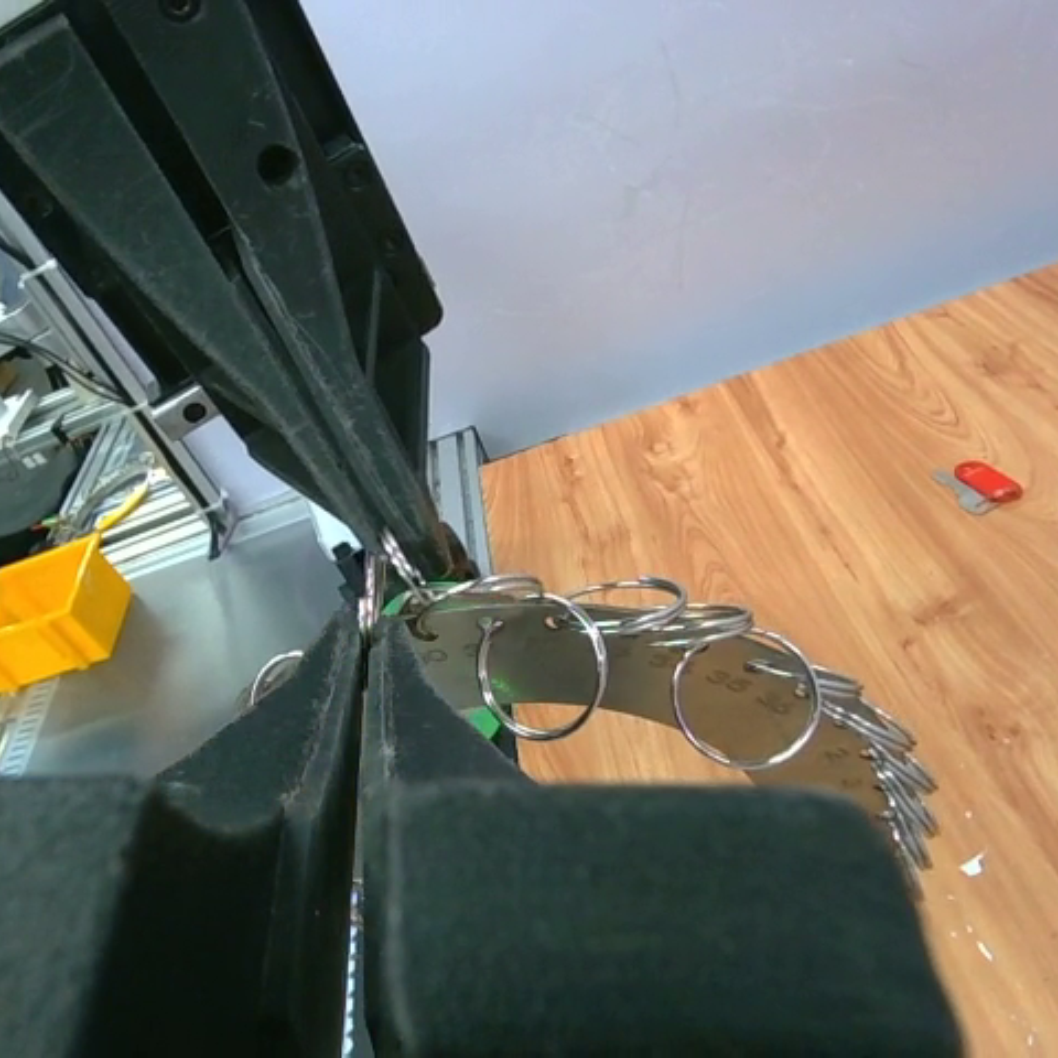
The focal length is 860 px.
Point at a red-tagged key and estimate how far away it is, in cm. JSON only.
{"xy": [997, 486], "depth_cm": 58.5}
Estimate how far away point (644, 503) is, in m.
0.720
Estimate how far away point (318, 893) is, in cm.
6.2
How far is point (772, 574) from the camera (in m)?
0.614
